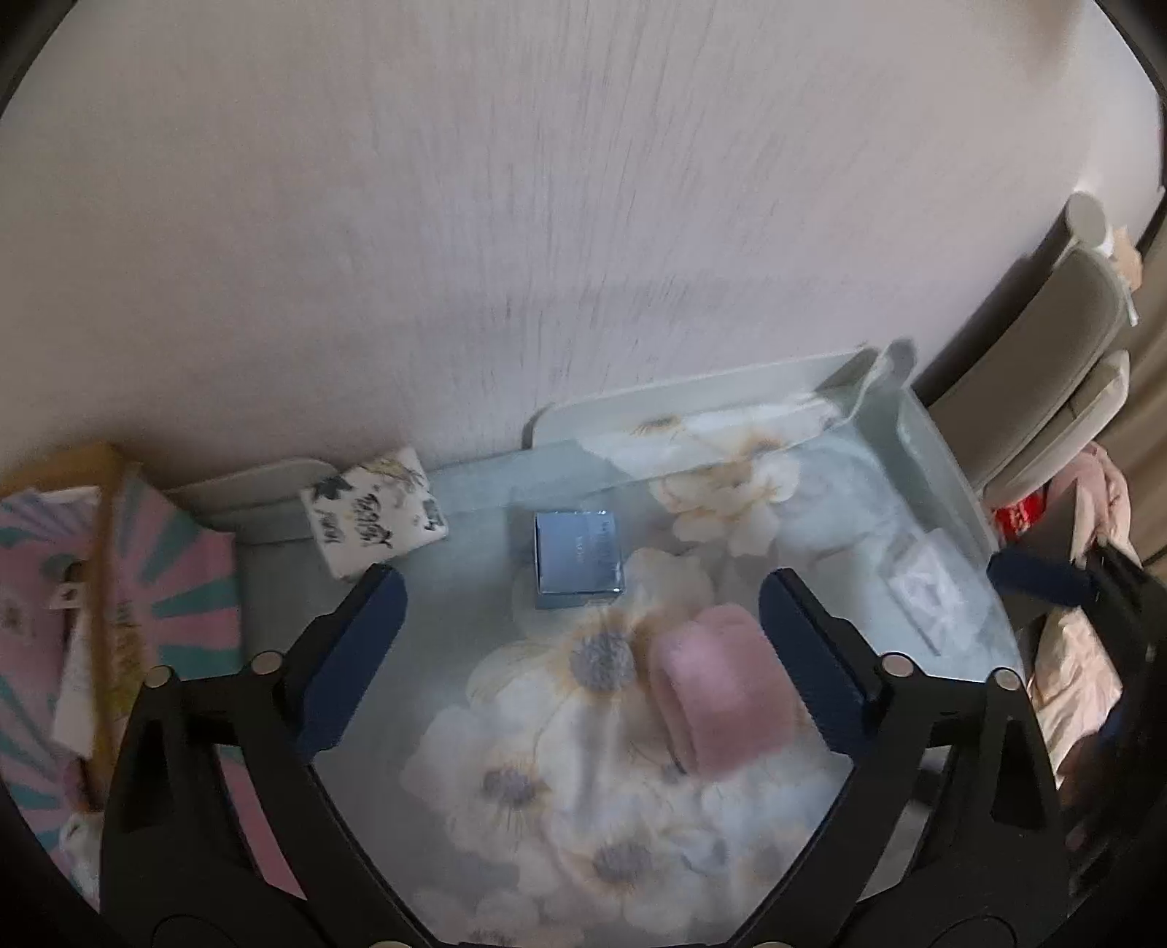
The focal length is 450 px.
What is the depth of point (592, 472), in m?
0.24
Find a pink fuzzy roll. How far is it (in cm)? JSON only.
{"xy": [719, 701], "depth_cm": 15.7}
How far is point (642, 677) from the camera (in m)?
0.20
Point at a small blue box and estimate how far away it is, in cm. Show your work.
Pixel: (578, 558)
Edge pixels: (534, 560), (621, 557)
Apparent size = sqrt((621 - 534)^2 + (560 - 557)^2) = 87 px
Physical size ≈ 3.9 cm
Distance = focal length * physical size / apparent size = 450 * 3.9 / 87 = 20.2 cm
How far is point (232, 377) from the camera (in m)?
0.12
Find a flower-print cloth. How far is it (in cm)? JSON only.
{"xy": [555, 766], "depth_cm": 16.8}
